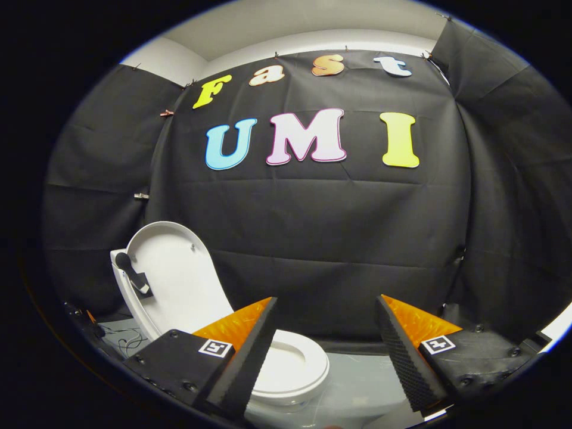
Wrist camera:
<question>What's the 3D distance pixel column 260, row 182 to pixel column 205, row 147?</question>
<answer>48.1 cm</answer>
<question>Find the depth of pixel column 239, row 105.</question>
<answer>95.6 cm</answer>
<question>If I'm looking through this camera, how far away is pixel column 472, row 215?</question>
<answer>50.5 cm</answer>
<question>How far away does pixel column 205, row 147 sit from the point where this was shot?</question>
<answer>100.1 cm</answer>
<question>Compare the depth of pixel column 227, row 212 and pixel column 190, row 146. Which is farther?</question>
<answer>Pixel column 190, row 146</answer>
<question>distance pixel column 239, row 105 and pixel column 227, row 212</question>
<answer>71.6 cm</answer>
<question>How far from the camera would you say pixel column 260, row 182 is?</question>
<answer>84.6 cm</answer>
